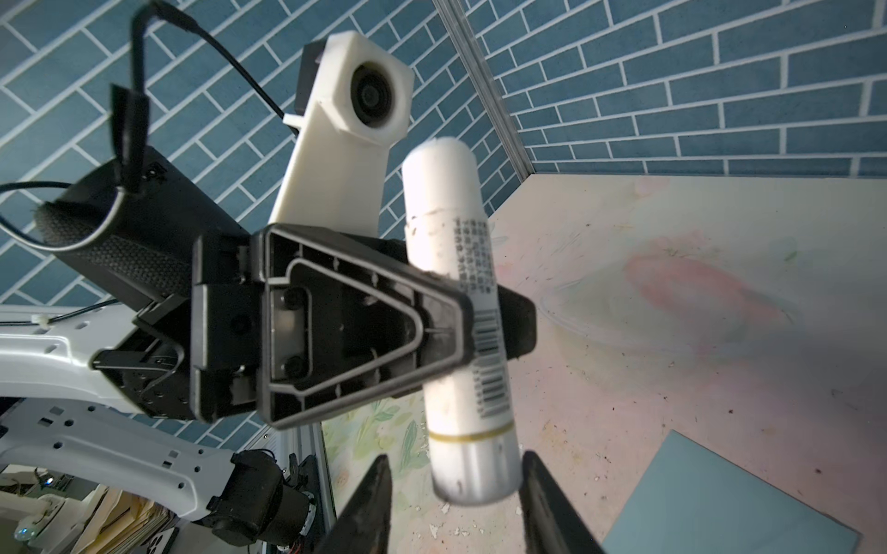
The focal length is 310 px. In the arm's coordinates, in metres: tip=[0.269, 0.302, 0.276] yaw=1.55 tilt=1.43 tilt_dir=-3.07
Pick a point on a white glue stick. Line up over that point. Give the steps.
White glue stick: at (469, 416)
Going straight down, the gripper lands at: (447, 468)
Offset right in the image ≈ 0.018 m
Offset up in the image ≈ 0.000 m
Image right, in the arm's axes = (cos(yaw), sin(yaw)) = (cos(1.55), sin(1.55)) = (0.021, 1.000)
Image up, in the arm's axes = (-sin(yaw), cos(yaw)) = (-1.000, 0.021)
Move = offset right * image right + offset up * image up = 0.018 * (0.021, 1.000) + 0.000 * (-1.000, 0.021) = (0.000, 0.018) m
Goal = tip + move = (0.269, 0.302) + (0.000, 0.018) = (0.269, 0.320) m
Length of the move = sqrt(0.000^2 + 0.018^2) = 0.018 m
Lined up before moving (within 0.02 m)? 0.018 < 0.02, so yes
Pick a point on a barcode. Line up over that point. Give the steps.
Barcode: at (491, 385)
Going straight down, the gripper lands at: (447, 468)
Offset right in the image ≈ 0.026 m
Offset up in the image ≈ 0.006 m
Image right, in the arm's axes = (cos(yaw), sin(yaw)) = (cos(1.55), sin(1.55)) = (0.021, 1.000)
Image up, in the arm's axes = (-sin(yaw), cos(yaw)) = (-1.000, 0.021)
Move = offset right * image right + offset up * image up = 0.026 * (0.021, 1.000) + 0.006 * (-1.000, 0.021) = (-0.005, 0.026) m
Goal = tip + move = (0.269, 0.302) + (-0.005, 0.026) = (0.264, 0.328) m
Length of the move = sqrt((-0.005)^2 + 0.026^2) = 0.026 m
Lined up before moving (within 0.02 m)? 0.026 >= 0.02, so no
